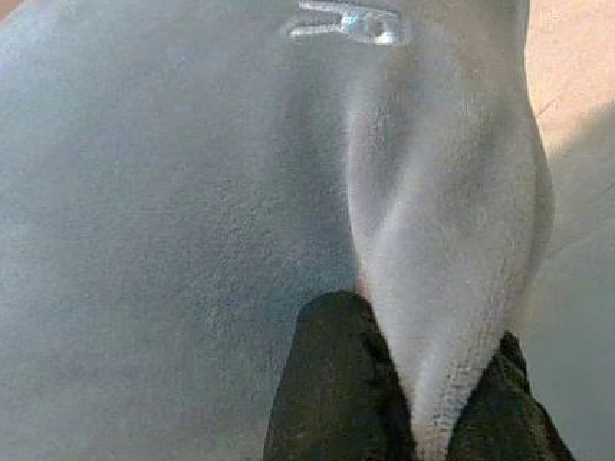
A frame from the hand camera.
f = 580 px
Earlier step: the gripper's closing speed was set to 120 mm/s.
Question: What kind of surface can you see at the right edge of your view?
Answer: A plain, pale, smooth surface

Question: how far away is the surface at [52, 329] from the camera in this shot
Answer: 10.4 cm.

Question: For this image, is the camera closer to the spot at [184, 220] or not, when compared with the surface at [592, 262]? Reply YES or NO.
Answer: YES.

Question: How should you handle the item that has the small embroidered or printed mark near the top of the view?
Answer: Hold it firmly but gently, and move it slowly so it doesn't slip or get pulled out of shape.

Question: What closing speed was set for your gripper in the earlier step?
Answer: The gripper's closing speed was set to 120 mm/s.

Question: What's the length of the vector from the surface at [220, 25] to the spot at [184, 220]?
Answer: 4.9 cm.

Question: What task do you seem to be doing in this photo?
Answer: I seem to be gripping and moving or folding a piece of soft cloth.

